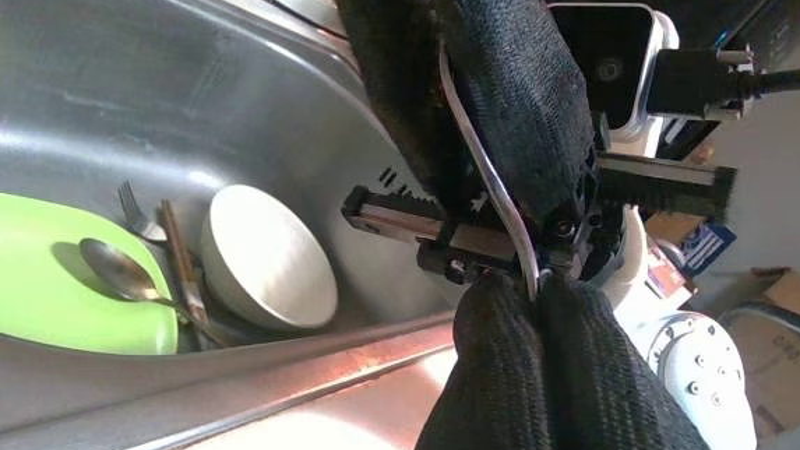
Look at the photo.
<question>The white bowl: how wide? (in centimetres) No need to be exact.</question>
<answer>16 centimeters</answer>
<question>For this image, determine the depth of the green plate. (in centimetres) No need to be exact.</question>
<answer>39 centimeters</answer>
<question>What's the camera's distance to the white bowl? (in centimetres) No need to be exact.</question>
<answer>56 centimeters</answer>
